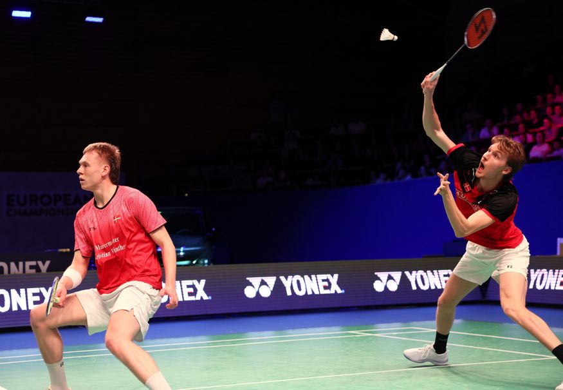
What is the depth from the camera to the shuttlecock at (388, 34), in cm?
634.8
